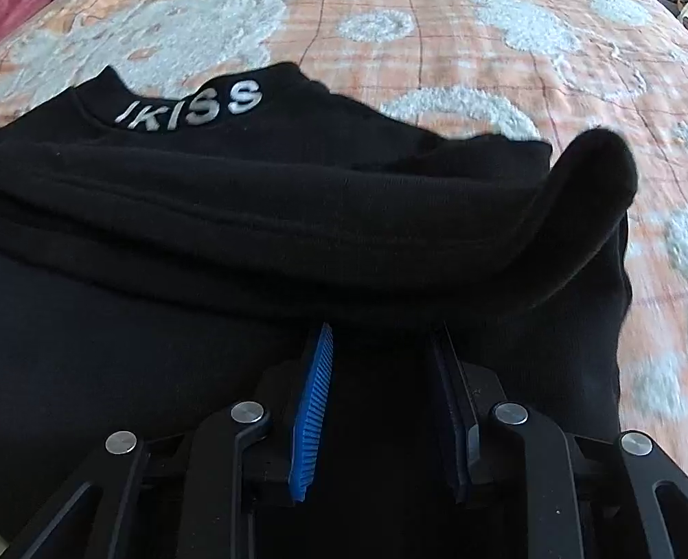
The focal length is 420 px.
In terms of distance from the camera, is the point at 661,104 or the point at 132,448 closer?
the point at 132,448

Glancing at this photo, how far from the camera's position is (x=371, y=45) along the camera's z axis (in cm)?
26.6

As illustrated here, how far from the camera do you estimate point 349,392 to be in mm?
128

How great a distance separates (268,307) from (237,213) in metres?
0.031

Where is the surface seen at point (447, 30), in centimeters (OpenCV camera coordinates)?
(7.8, -19.1, 27.8)

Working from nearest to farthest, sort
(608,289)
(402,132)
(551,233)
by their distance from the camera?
1. (551,233)
2. (608,289)
3. (402,132)

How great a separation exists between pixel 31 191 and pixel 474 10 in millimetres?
358

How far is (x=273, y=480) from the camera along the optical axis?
66 millimetres

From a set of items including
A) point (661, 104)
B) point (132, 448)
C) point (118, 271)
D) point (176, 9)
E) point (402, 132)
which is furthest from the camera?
point (176, 9)

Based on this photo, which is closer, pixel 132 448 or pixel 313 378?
pixel 132 448

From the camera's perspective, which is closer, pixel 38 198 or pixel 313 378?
pixel 313 378

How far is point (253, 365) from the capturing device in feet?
0.419

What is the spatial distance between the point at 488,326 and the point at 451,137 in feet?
0.402

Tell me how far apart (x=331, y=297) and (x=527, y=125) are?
0.526 ft

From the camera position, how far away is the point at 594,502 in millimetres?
62

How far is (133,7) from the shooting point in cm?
36.3

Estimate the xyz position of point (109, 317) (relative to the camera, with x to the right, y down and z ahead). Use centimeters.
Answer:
(-8.9, 1.7, 14.3)

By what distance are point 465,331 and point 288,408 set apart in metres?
0.056

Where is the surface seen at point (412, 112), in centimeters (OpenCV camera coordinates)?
(3.7, -9.1, 21.7)

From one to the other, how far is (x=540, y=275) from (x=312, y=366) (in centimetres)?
6.1

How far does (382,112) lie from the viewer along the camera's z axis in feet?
0.665

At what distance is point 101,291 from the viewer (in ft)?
0.485

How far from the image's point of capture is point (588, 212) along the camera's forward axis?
8.6cm
